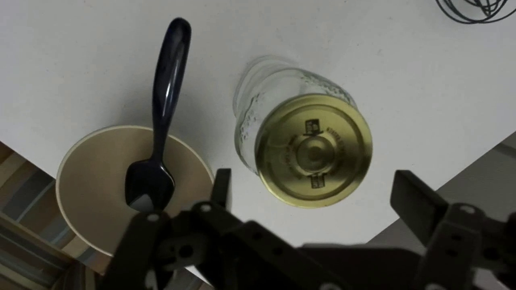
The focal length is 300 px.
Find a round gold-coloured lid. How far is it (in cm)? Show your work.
Pixel: (314, 140)
Edges: (255, 151), (371, 151)
Size in the image = 371 − 255 = 116 px
True size ≈ 6.4 cm
Distance = focal length × true size ÷ size in the image = 300 × 6.4 ÷ 116 = 16.6 cm
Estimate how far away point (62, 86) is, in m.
0.306
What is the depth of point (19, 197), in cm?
40.3
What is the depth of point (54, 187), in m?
0.410
